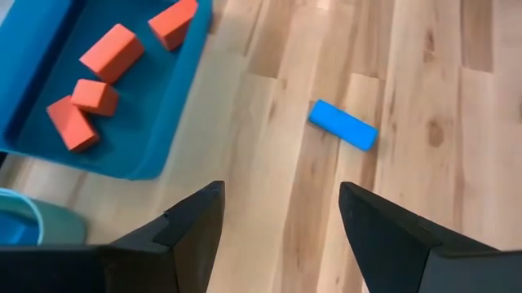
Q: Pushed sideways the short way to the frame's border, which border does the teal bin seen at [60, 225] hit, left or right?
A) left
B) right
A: A)
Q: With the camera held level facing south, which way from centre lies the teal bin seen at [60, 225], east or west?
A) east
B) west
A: A)
